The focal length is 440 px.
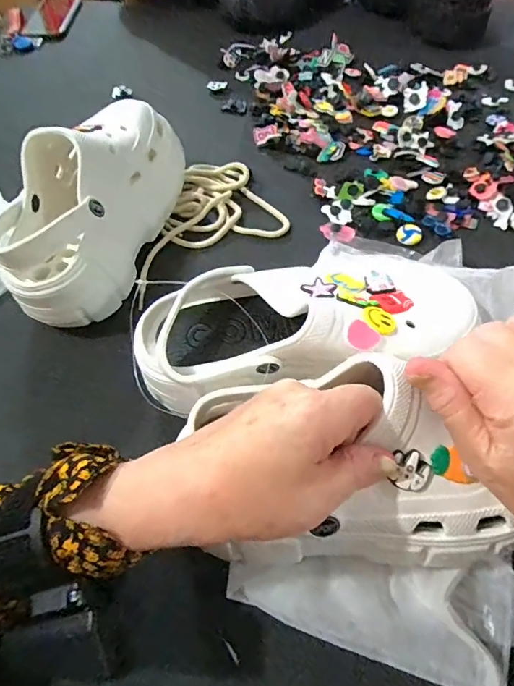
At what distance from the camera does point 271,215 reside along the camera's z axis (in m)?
0.470

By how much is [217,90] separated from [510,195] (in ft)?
1.361

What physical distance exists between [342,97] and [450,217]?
25.9 centimetres

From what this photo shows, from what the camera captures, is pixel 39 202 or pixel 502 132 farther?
pixel 502 132

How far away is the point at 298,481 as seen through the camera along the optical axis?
19.3 cm

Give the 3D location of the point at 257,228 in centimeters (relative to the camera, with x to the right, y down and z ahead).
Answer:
(0.0, -12.3, 46.8)

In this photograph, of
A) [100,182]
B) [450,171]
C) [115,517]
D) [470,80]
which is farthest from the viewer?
[470,80]

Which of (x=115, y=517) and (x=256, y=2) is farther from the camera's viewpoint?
(x=256, y=2)

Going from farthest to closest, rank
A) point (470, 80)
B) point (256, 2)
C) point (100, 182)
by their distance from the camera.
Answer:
point (256, 2) > point (470, 80) > point (100, 182)

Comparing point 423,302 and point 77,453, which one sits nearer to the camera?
point 77,453

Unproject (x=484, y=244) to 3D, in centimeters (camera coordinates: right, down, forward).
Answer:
(22.8, -9.8, 43.5)

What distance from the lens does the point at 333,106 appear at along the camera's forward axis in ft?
1.890

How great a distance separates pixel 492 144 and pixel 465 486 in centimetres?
43.4

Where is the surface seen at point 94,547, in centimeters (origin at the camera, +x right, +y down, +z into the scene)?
(-7.2, 9.0, 19.7)

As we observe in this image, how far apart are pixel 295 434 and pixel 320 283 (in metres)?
0.166

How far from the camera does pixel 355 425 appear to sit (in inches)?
8.41

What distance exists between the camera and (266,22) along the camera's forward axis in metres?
0.693

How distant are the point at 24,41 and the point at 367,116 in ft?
1.851

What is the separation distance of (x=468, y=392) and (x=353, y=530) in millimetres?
96

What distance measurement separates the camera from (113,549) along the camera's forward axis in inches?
7.71

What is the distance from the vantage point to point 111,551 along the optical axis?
0.196 meters

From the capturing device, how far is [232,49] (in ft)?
2.186

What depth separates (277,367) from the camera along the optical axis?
29.2 centimetres
